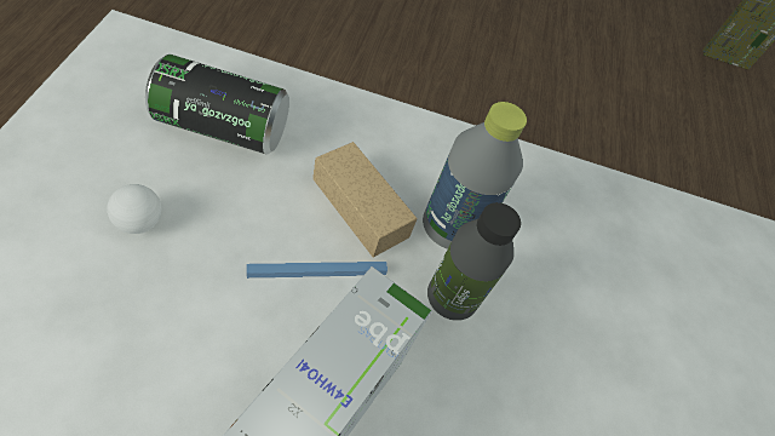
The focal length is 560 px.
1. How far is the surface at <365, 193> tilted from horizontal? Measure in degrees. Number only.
0
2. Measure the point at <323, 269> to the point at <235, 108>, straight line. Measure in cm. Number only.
17.0
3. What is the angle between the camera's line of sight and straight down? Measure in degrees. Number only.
36
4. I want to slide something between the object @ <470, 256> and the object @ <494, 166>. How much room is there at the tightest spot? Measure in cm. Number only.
2.4
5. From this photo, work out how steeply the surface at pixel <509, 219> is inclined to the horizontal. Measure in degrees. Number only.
0
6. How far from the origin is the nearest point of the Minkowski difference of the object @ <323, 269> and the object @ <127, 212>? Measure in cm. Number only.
8.5
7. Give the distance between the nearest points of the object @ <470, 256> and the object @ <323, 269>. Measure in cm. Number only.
4.0
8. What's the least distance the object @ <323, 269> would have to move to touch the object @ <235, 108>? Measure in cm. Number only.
11.6
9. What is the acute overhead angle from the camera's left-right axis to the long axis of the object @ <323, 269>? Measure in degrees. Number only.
7
